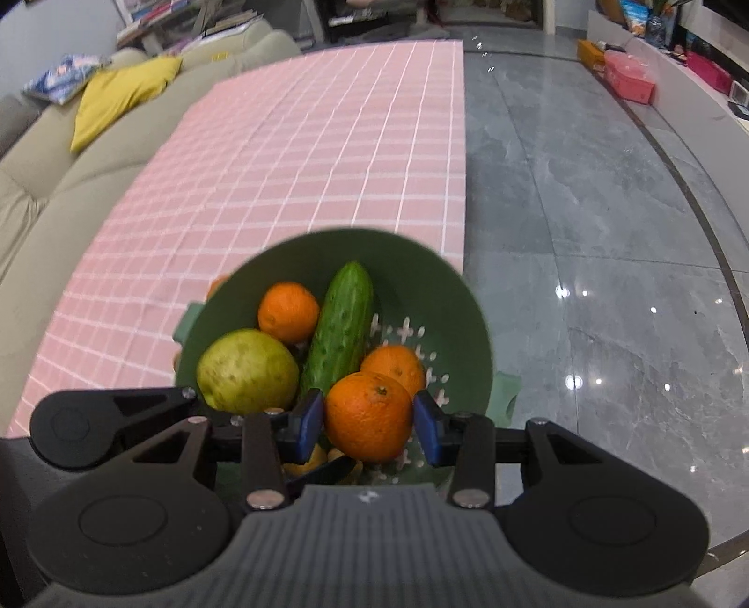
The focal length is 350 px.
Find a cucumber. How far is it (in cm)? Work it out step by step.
Pixel: (342, 328)
Edges: (316, 326), (368, 342)
Apparent size = sqrt((368 - 316)^2 + (342 - 326)^2) = 54 px
True size: about 3.7 cm
Depth = focal length * true size / apparent size = 350 * 3.7 / 54 = 24.0 cm
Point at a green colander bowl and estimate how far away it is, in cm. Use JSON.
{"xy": [398, 262], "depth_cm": 24.0}
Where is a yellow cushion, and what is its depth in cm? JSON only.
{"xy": [122, 94], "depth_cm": 85.2}
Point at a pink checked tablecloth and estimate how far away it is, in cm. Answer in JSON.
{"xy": [304, 155], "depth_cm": 44.6}
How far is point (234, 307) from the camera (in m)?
0.25
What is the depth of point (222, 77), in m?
0.86
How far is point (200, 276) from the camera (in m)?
0.36
